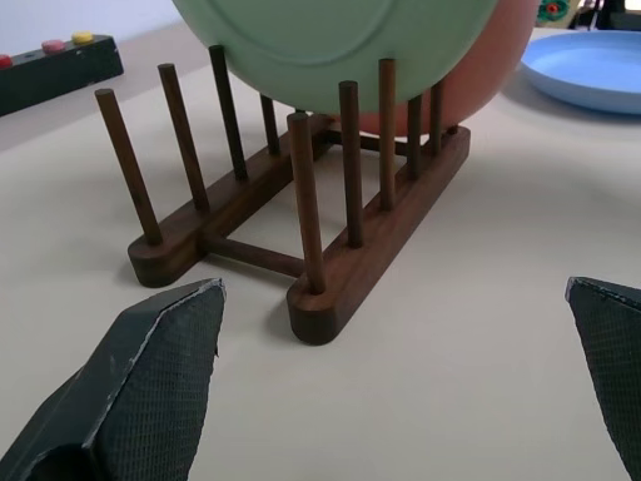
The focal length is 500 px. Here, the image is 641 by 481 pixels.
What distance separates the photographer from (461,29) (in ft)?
0.74

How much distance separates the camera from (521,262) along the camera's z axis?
248mm

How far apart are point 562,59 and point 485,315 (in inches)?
15.64

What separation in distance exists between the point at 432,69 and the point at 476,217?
9.2 centimetres

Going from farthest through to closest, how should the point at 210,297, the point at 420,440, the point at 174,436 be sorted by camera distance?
the point at 420,440, the point at 210,297, the point at 174,436

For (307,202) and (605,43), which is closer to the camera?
(307,202)

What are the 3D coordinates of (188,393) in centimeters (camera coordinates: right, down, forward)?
(-2.2, 2.6, 8.2)

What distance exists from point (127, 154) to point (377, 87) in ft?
0.42

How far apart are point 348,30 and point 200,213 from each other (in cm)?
12.7

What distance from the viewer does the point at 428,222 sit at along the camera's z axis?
0.29m

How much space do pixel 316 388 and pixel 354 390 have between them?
0.01 meters

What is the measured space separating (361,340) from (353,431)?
4.7 centimetres

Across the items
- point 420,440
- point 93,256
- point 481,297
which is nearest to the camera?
point 420,440

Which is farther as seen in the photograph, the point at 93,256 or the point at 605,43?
the point at 605,43

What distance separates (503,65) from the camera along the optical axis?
29.1 cm

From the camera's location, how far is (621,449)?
7.9cm

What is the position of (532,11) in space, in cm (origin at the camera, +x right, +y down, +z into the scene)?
(11.7, -12.7, 26.7)

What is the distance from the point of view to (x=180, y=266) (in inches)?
10.56

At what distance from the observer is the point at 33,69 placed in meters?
0.50

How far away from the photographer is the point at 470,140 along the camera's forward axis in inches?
13.71

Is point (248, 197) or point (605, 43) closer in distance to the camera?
point (248, 197)

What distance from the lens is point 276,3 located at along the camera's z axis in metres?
0.25

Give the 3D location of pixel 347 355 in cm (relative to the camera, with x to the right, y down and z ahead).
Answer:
(1.2, 4.9, 20.9)
